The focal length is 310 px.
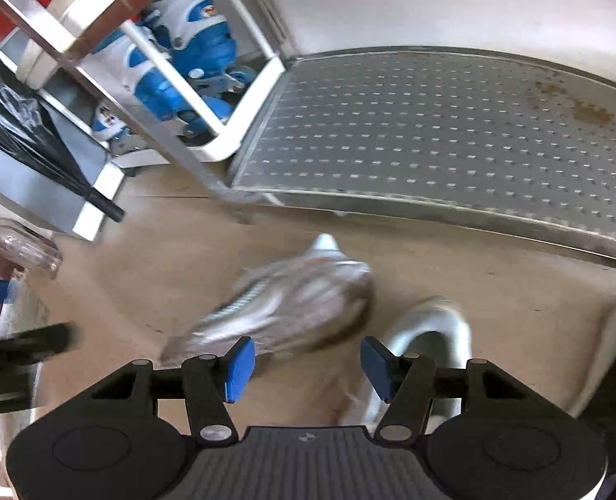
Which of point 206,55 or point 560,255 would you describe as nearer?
point 560,255

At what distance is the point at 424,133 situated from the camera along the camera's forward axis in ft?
1.010

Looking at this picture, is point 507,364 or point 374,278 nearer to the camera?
point 507,364

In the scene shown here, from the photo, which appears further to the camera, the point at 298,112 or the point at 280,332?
the point at 298,112

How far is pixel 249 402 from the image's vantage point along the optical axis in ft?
1.025

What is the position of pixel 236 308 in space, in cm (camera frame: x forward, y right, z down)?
(27.3, -6.6, 5.3)

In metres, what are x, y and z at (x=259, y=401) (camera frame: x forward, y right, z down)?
(0.309, -0.055, 0.168)

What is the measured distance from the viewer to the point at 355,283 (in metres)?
0.277

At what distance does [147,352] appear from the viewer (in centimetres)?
39.6

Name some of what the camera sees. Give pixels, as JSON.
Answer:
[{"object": "clear bottle", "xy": [18, 244]}]

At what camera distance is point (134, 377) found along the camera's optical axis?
7.3 cm

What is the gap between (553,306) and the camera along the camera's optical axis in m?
0.232

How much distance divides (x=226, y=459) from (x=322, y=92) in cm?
44.3

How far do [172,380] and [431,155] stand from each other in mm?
307

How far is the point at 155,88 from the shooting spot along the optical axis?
0.361 meters

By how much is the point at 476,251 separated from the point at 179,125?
17.71 inches

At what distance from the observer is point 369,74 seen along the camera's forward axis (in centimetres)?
37.9

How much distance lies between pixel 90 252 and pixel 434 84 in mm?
752
